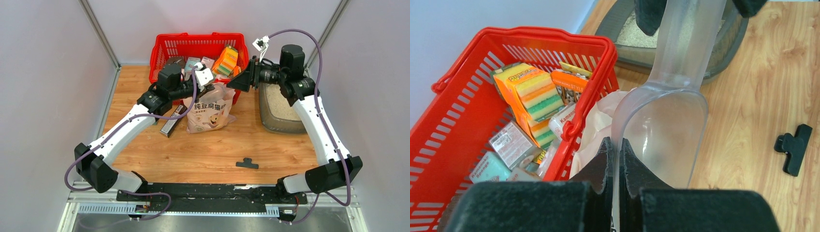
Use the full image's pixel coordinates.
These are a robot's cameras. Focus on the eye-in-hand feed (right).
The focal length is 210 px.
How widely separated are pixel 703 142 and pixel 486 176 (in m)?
0.457

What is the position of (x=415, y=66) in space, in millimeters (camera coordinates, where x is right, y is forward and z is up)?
(-367, 373, 94)

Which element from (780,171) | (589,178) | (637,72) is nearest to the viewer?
(589,178)

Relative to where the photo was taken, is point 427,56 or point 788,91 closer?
point 427,56

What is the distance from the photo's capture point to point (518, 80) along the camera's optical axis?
0.384m

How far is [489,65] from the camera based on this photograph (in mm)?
441

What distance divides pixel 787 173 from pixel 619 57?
416 millimetres

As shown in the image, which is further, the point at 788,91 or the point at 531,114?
the point at 788,91

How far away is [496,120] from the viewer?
1.551 ft

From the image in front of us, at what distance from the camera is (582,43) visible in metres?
0.326

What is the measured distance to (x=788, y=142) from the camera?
0.377 m

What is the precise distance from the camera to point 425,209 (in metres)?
0.387

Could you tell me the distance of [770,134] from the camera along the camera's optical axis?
406 millimetres

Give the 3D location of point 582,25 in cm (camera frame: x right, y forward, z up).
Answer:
(-12.6, 71.8, 32.3)

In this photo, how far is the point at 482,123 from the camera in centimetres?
44.7

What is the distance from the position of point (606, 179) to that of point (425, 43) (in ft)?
1.592

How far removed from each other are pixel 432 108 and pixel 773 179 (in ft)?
2.059

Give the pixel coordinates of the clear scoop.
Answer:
(666, 121)
